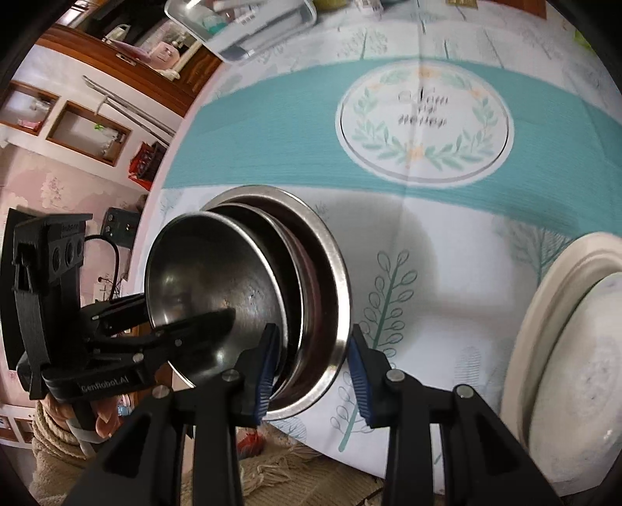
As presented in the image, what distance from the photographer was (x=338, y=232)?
216 mm

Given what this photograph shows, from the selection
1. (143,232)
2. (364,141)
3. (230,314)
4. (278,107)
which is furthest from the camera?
(143,232)

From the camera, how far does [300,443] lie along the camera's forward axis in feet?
0.672

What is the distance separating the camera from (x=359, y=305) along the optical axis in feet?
0.643

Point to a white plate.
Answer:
(563,350)

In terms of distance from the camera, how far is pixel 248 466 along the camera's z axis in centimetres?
20.0

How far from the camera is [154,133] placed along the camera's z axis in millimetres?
1108

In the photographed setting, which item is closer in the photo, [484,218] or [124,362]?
[124,362]

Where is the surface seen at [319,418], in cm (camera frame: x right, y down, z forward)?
(0.7, 14.2, 19.2)

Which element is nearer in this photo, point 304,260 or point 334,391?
point 304,260

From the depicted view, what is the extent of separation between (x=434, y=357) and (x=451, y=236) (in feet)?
0.321

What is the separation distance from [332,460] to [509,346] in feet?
0.650

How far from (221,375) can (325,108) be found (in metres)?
0.303

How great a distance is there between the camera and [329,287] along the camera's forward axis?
0.376ft

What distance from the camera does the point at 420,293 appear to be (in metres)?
0.174

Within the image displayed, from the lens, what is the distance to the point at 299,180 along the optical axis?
248mm

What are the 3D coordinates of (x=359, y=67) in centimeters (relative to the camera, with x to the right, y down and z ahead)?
(6.6, -28.2, 24.0)

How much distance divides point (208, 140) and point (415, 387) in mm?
470
